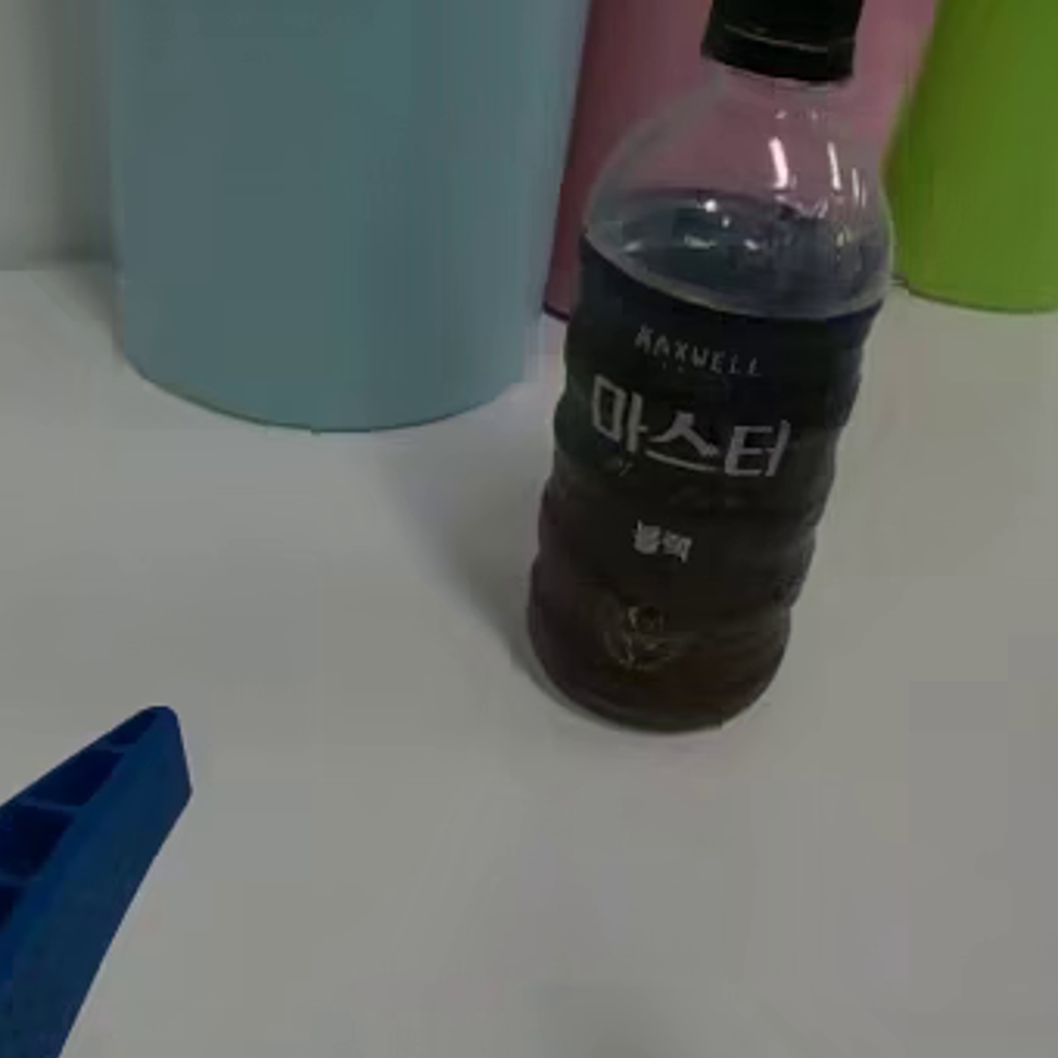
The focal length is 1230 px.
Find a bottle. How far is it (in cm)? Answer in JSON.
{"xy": [729, 290], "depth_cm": 24.5}
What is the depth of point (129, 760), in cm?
13.7
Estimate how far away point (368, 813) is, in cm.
26.8
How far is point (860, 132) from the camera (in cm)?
45.9
